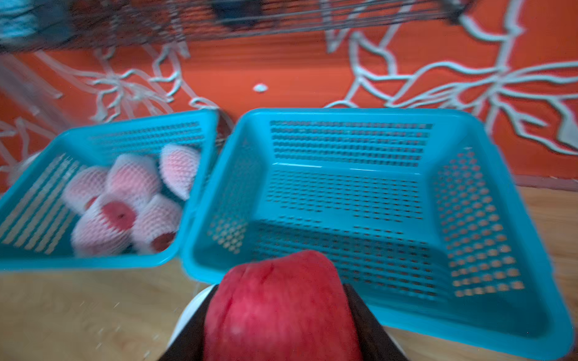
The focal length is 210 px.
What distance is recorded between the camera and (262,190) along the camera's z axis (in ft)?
1.28

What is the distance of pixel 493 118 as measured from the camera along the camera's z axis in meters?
0.30

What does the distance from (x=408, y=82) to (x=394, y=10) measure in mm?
92

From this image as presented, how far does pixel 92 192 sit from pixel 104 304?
179mm

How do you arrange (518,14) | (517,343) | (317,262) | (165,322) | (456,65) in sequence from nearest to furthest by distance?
(317,262) → (517,343) → (518,14) → (456,65) → (165,322)

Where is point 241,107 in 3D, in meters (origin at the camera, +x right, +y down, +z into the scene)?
(-0.093, -0.133, 0.402)

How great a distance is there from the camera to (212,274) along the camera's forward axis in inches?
8.70

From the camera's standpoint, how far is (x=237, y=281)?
0.253ft

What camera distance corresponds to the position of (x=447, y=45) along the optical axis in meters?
0.25

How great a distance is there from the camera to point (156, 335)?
0.956 ft

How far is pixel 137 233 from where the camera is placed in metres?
0.30

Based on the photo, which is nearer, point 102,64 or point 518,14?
point 518,14

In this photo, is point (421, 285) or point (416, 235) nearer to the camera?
point (421, 285)

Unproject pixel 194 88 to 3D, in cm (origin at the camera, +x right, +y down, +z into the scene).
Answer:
(-18.3, -16.6, 39.2)

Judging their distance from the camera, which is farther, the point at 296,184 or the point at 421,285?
the point at 296,184

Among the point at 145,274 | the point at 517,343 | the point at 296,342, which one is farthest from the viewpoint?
the point at 145,274

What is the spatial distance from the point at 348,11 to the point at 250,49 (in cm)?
14.4

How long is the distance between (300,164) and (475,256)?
27.8cm

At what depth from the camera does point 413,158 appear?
352 mm

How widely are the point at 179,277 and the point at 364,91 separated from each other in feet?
1.31

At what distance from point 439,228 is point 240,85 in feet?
1.25

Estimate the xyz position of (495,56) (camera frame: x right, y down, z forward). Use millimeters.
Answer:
(243, -137, 249)

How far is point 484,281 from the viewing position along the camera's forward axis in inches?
9.03
